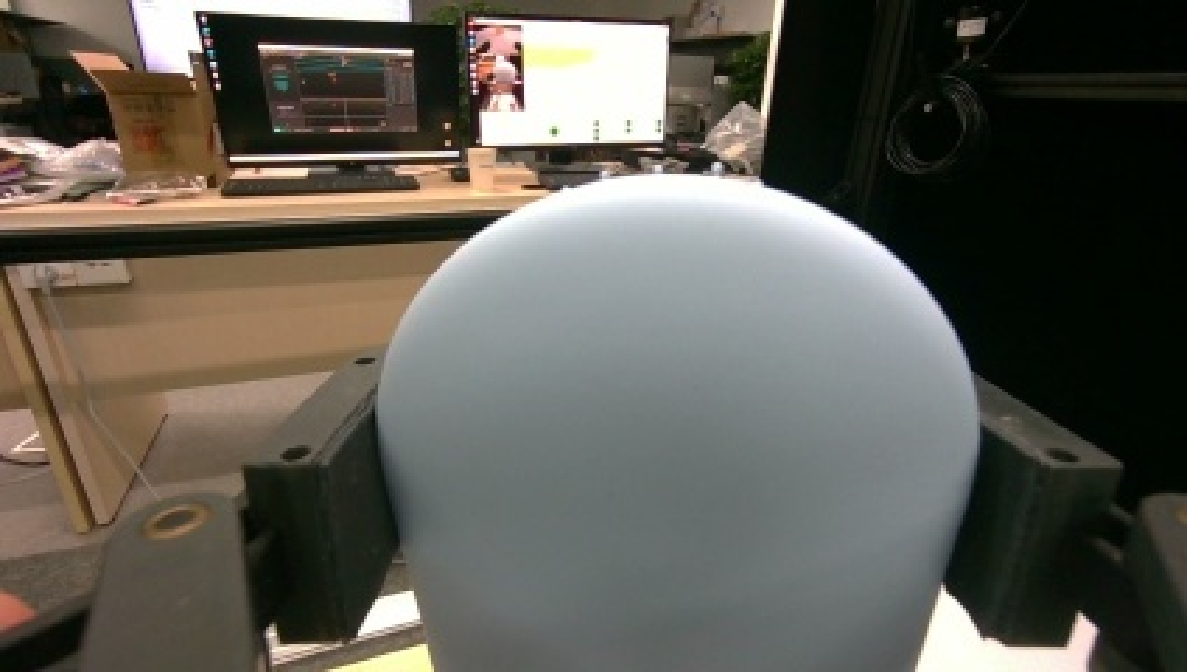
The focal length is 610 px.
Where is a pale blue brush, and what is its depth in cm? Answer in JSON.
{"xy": [678, 421], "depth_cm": 6.6}
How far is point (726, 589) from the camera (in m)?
0.068
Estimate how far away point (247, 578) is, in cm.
5.6
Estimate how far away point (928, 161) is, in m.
1.114
